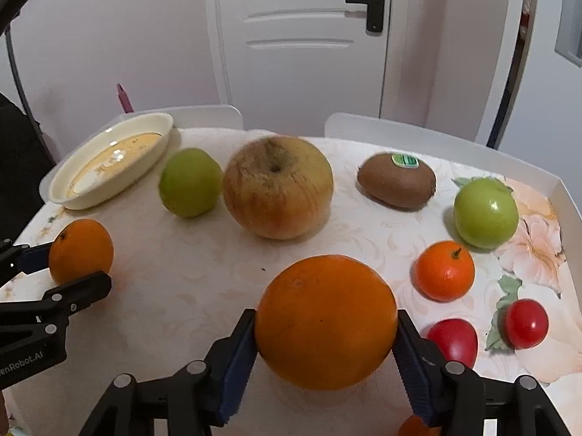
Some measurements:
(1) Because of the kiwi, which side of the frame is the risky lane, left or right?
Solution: right
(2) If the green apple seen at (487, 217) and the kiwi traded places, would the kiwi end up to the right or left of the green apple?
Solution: right
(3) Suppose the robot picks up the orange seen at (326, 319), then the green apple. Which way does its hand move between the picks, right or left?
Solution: right
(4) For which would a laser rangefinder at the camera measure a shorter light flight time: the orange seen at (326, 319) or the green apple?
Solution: the orange
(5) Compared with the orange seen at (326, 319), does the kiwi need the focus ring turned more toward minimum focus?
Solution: no
